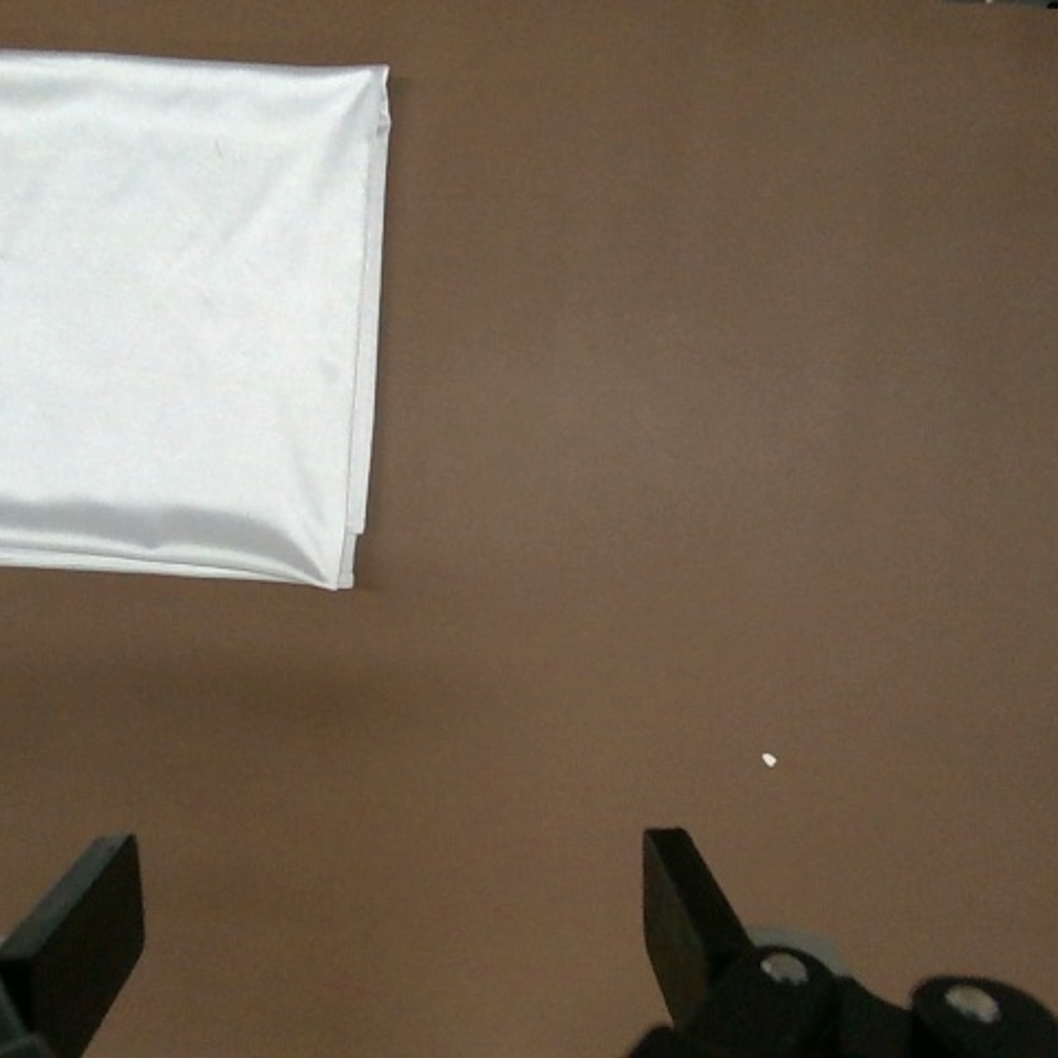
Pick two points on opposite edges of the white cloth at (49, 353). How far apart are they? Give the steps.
True size ≈ 34.9 cm
Edges: (38, 565), (66, 54)
Size in pixels = √((66 - 38)² + (565 - 54)²) = 512 px
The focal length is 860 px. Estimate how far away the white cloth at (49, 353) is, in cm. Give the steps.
Distance = focal length × true size / size in pixels = 860 × 34.9 / 512 = 58.6 cm
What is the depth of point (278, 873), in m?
0.606
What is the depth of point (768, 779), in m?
0.593
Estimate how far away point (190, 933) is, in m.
0.610
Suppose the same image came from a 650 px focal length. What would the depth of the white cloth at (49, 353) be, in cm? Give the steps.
Distance = focal length × true size / size in pixels = 650 × 34.9 / 512 = 44.3 cm
